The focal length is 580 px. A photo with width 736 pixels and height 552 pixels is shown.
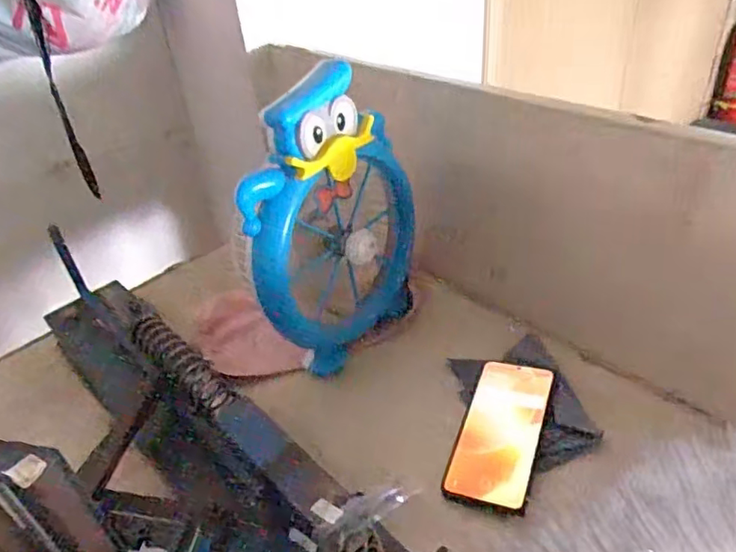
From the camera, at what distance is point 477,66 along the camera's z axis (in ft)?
5.222

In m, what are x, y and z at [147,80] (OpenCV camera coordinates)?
(-0.396, -0.351, 1.045)

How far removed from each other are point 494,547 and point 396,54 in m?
1.171

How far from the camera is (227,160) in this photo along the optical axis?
1252 millimetres

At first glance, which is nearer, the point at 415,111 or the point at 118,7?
the point at 415,111

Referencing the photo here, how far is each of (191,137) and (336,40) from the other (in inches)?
14.44

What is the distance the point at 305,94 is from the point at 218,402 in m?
0.281

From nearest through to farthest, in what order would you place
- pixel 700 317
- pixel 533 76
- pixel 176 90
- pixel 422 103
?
pixel 700 317 < pixel 422 103 < pixel 176 90 < pixel 533 76

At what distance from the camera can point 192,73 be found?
43.78 inches

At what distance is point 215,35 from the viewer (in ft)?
3.596

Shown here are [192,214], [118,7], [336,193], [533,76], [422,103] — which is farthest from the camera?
[533,76]

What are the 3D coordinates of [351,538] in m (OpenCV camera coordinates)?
(-0.010, 0.155, 0.344)

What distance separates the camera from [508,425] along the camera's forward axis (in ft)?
1.850

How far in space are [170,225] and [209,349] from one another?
601 millimetres

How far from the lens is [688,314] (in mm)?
542

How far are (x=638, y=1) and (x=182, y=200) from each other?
1771 millimetres

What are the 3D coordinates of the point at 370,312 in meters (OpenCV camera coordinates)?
(0.003, 0.043, 0.697)

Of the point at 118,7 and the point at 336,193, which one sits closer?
the point at 336,193

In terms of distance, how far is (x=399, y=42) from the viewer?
1.408m

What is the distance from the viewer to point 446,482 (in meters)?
0.533

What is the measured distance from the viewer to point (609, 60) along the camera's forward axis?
2.065 metres

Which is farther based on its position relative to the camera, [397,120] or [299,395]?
[397,120]

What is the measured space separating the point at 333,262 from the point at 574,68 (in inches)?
66.17
